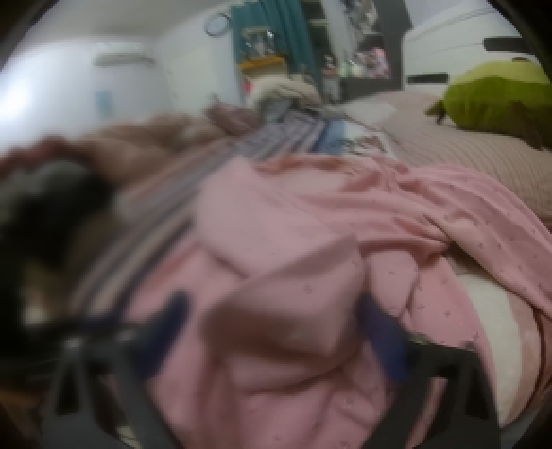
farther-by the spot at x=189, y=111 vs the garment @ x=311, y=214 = 2793 mm.
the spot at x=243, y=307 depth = 98 mm.
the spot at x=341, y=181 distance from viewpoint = 296 mm.
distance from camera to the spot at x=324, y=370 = 96 mm.
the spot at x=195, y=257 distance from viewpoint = 207 mm.
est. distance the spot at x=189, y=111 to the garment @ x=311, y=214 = 3764 mm.
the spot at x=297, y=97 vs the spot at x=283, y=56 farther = The spot at x=283, y=56.
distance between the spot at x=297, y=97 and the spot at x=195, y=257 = 1887 mm.
